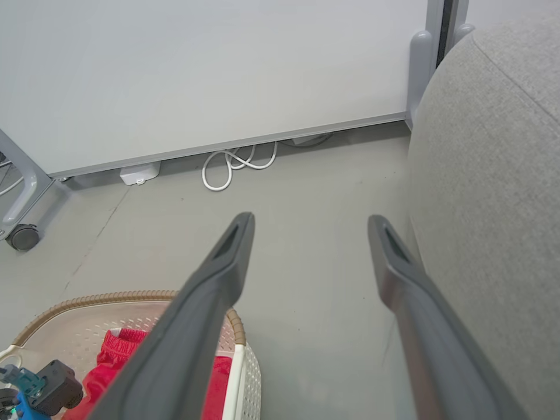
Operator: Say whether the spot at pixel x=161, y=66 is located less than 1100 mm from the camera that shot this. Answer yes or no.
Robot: Yes.
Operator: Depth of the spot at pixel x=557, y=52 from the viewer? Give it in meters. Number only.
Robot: 0.161
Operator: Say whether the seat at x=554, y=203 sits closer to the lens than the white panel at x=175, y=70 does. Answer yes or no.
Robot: Yes.
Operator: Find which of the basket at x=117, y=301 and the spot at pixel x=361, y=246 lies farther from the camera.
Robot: spot at pixel x=361, y=246
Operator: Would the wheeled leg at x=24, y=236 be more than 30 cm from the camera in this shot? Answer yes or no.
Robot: Yes.
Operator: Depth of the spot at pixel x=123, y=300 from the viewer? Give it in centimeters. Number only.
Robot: 36.5
